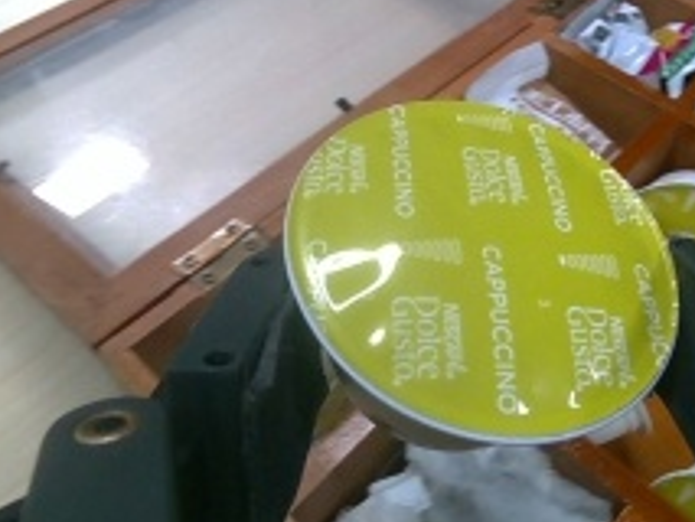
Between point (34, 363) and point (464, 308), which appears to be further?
point (34, 363)

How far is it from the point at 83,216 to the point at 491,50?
0.164 m

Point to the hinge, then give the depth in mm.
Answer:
[220, 249], 212 mm

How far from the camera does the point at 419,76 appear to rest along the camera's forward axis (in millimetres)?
258

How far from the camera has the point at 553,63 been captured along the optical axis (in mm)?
263

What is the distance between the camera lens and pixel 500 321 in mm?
83

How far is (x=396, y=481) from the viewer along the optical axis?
0.181 meters

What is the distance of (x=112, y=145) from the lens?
0.296m

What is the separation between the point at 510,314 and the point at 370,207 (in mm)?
23

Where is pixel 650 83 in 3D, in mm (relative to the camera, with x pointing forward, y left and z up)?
(253, -114, 67)

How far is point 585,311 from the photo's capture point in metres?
0.084

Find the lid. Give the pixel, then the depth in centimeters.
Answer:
(226,60), 32.8 centimeters

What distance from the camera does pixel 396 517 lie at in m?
0.174

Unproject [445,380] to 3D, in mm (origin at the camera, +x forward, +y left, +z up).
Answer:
(79, -11, -13)

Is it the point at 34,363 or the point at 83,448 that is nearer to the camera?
the point at 83,448

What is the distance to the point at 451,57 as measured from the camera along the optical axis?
264 millimetres

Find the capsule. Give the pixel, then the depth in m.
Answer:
(478,269), 0.087 m

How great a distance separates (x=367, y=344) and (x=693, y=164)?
206mm

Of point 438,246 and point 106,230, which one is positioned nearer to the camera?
point 438,246

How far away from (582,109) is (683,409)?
19.5 centimetres
